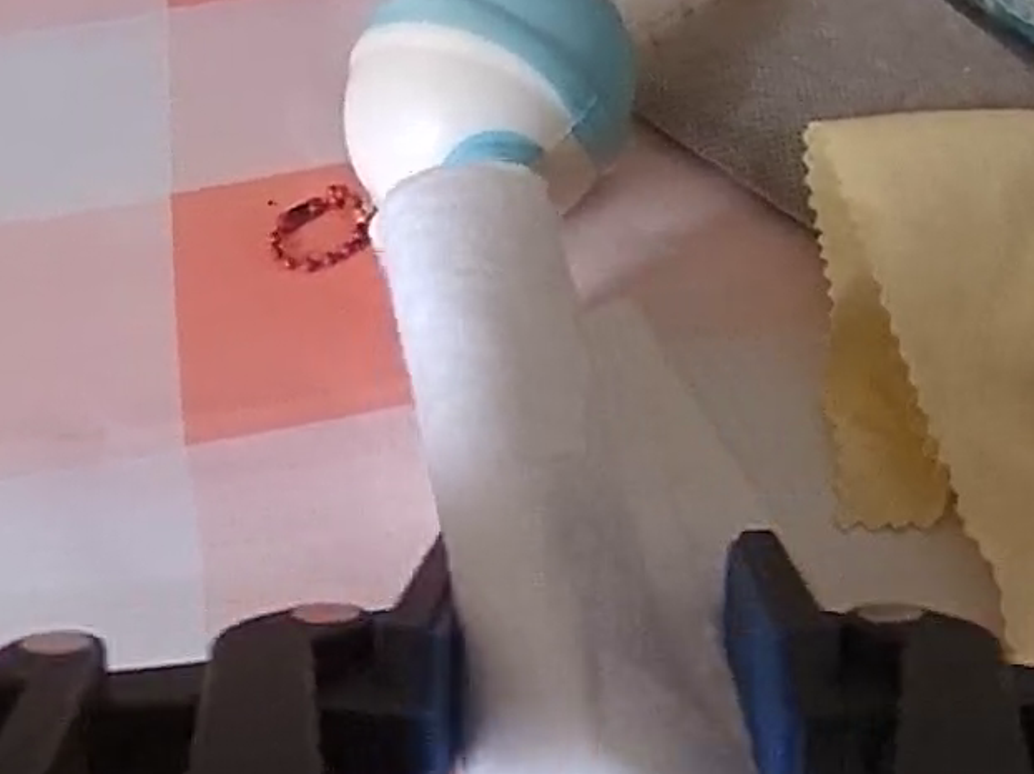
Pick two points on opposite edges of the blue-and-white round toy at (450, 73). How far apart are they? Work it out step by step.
True span ~ 4.5 cm
Endpoints: (349, 71), (635, 79)
Span in the image = sqrt((635 - 349)**2 + (79 - 71)**2) = 286 px
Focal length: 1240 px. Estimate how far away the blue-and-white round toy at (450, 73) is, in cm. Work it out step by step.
Depth = focal length * true span / span in the image = 1240 * 4.5 / 286 = 19.5 cm
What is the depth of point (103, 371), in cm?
19.0
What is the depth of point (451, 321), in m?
0.153
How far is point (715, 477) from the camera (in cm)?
18.2
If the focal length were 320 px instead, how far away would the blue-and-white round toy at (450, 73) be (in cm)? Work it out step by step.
Depth = focal length * true span / span in the image = 320 * 4.5 / 286 = 5.0 cm
